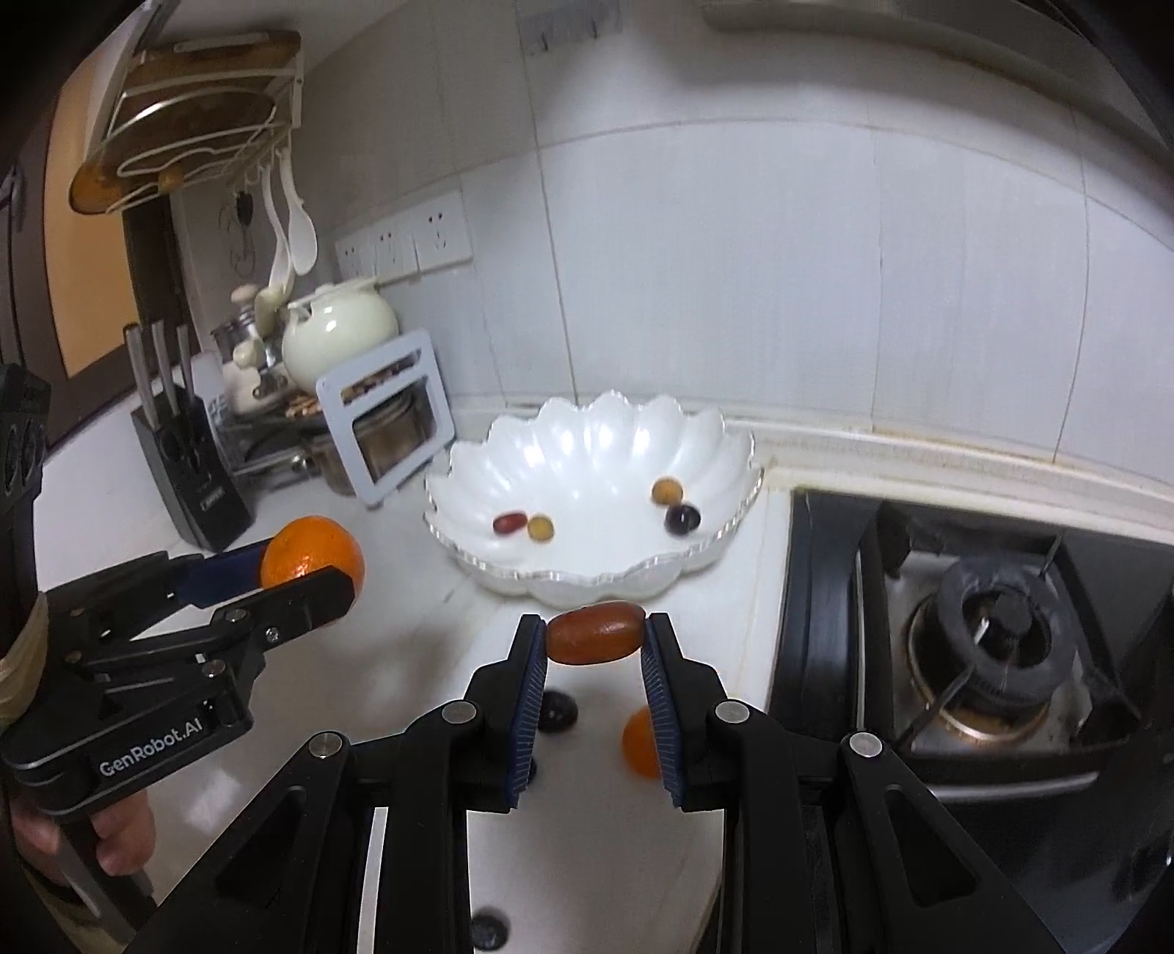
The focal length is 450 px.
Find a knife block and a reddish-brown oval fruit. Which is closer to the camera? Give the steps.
Knife block: pixel (205, 505), depth ≈ 43.9 cm
Reddish-brown oval fruit: pixel (605, 630), depth ≈ 11.6 cm
Depths: 11.6 < 43.9
Closer: reddish-brown oval fruit
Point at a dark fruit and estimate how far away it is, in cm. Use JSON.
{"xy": [682, 518], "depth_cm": 36.0}
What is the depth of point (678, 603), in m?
0.323
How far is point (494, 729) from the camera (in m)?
0.074
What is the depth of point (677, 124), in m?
0.307
